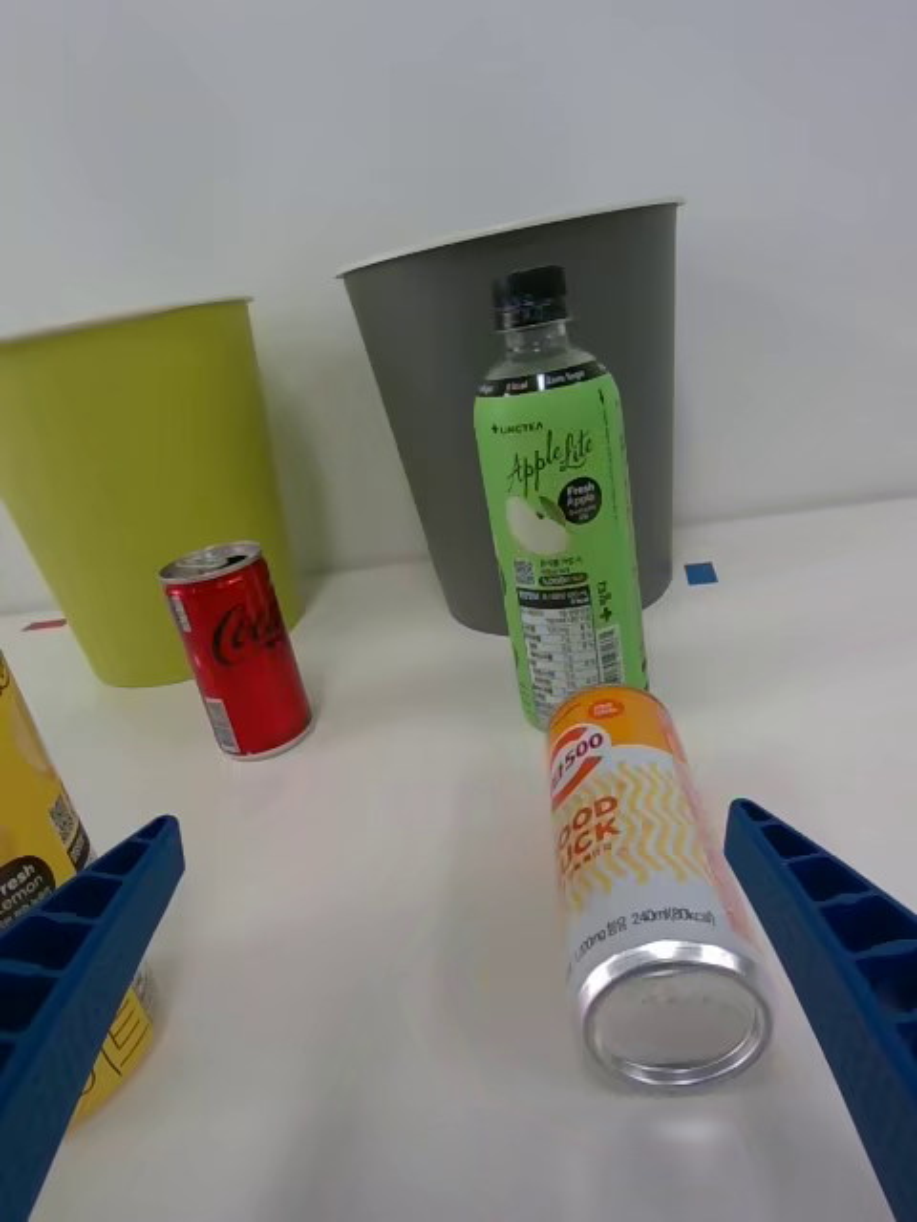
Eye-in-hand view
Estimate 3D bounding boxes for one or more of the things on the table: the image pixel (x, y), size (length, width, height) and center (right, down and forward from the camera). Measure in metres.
- orange and white can: [665, 978]; [0.124, 0.047, 0.053]; [0.057, 0.081, 0.240] m

